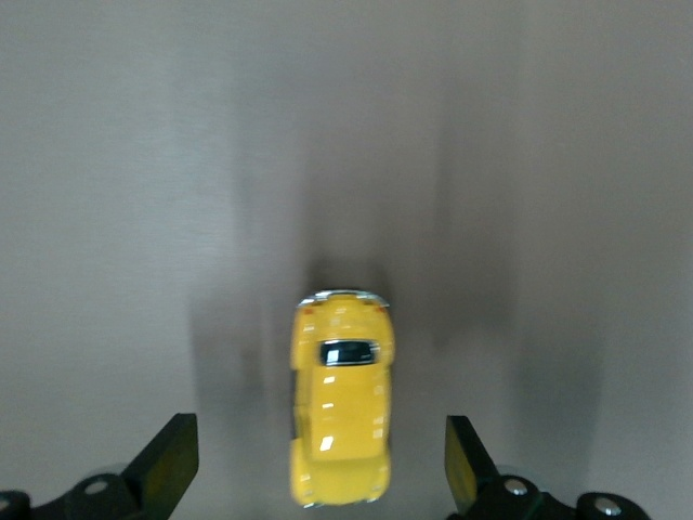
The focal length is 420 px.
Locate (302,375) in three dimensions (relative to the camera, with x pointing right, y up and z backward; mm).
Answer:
(-17, -40, -151)

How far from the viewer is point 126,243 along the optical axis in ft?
0.525

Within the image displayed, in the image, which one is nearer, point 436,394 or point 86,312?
point 86,312

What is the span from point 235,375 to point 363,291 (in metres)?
0.064

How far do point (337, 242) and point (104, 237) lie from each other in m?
0.089

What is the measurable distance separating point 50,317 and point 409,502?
172 mm

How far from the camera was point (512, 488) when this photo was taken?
4.05 inches

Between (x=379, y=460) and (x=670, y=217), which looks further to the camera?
(x=670, y=217)

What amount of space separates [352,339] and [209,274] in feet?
0.208

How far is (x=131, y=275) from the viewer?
16.2 cm

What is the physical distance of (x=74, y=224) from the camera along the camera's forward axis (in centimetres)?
15.6

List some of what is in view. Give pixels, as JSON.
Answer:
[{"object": "bench", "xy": [541, 163]}]

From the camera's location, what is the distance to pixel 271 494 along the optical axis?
0.186 metres

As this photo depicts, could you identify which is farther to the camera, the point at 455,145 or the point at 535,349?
the point at 535,349

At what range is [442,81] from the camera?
0.529 ft

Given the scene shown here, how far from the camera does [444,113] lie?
164 mm

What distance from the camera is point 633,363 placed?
0.193 meters

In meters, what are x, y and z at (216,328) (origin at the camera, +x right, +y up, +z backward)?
(-0.054, -0.026, -0.169)
